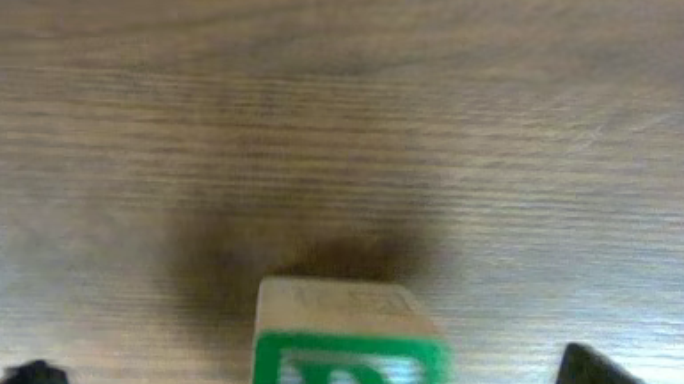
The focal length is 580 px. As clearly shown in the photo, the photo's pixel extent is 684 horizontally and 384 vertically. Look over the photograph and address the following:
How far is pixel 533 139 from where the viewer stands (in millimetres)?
122

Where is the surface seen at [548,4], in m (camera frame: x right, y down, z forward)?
(0.041, -0.038, 0.120)

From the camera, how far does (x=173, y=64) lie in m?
0.11

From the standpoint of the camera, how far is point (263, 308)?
3.93 inches

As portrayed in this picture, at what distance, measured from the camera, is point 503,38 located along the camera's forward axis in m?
0.12

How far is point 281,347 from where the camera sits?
8.7cm

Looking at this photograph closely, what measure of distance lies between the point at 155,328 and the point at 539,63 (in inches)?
3.76

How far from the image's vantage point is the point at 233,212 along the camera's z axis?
0.12m

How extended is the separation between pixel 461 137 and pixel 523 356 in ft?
0.16

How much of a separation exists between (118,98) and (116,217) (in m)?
0.02

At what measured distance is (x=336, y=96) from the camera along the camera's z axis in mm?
117

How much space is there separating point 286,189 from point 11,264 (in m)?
0.06

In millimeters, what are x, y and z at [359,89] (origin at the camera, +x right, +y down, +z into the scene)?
(3, -21, 117)

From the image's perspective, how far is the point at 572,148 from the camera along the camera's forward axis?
12.3 cm

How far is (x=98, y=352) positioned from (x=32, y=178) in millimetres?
38

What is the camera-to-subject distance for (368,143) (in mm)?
118

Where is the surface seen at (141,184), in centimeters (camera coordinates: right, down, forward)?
(-4.1, -0.2, 11.4)
